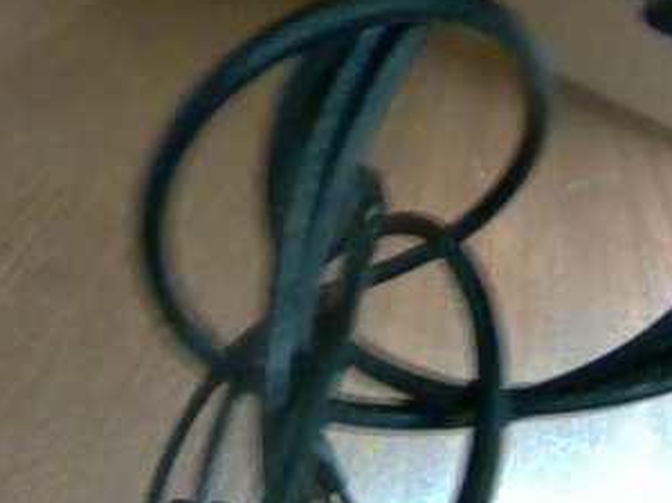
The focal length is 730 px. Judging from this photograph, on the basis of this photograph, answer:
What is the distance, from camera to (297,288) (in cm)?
11.2

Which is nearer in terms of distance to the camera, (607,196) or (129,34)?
(129,34)

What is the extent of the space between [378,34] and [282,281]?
40 mm

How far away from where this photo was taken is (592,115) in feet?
2.566

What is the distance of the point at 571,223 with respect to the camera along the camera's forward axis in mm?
604

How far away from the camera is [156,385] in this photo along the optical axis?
0.334m

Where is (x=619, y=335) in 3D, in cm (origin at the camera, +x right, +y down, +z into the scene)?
(18.4, 5.7, 51.8)

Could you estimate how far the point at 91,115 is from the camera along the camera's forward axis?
0.465 m

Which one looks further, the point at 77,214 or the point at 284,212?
the point at 77,214

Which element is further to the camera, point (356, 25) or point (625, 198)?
point (625, 198)

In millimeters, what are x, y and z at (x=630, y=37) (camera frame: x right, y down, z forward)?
(292, -216, 804)

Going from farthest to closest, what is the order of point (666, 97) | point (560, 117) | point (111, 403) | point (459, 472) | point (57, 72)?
point (666, 97)
point (560, 117)
point (57, 72)
point (459, 472)
point (111, 403)

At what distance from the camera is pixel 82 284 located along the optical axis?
1.179ft

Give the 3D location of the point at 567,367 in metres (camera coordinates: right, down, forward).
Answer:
(0.139, 0.071, 0.471)

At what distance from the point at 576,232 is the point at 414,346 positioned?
0.752 feet

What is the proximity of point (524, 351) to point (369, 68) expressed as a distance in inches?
14.93

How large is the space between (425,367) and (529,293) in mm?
125

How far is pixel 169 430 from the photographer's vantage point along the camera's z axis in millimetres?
320

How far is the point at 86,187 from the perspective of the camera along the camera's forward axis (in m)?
0.413

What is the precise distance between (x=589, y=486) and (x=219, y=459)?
0.206m

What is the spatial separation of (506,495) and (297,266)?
0.995ft

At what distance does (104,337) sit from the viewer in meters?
0.341

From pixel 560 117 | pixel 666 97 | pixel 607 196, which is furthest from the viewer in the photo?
pixel 666 97
